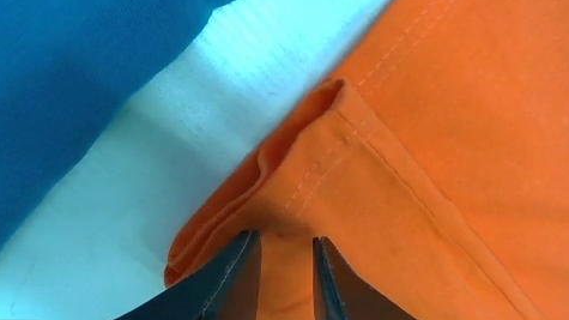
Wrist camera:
1. Compared with the jaws, is the orange cloth at (488, 157) on the left or the right?
A: left
B: right
B
2. How far should I advance the hand so its fingertips are level with the orange cloth at (488, 157)?
A: 8.9 cm
B: 4.9 cm
B
